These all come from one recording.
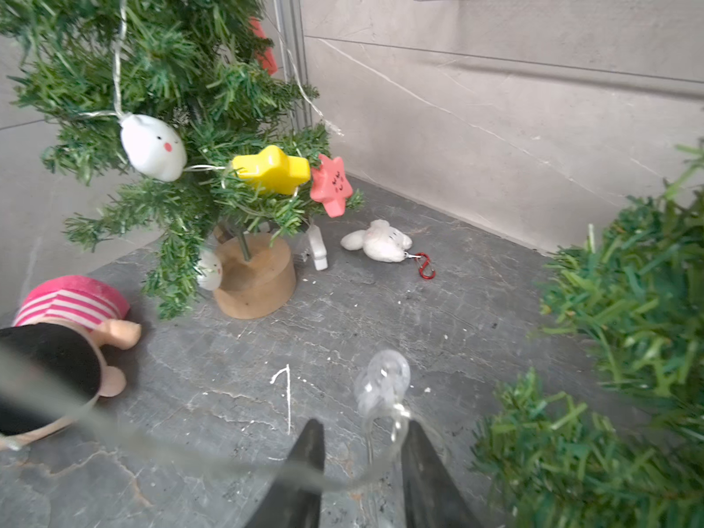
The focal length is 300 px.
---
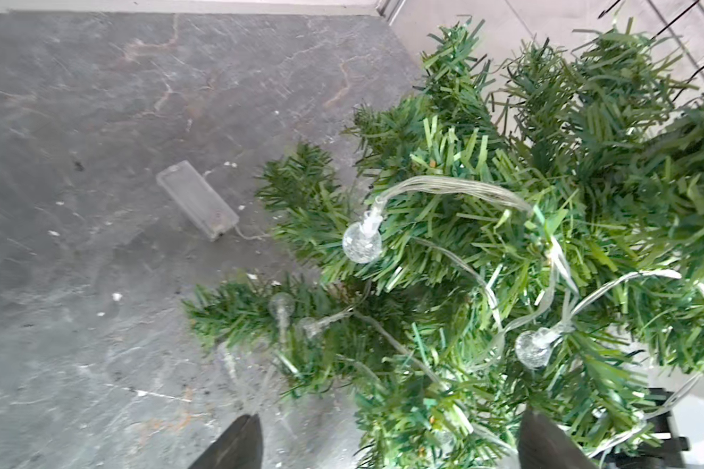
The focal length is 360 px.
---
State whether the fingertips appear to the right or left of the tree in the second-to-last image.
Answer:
right
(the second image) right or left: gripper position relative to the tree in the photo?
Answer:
left
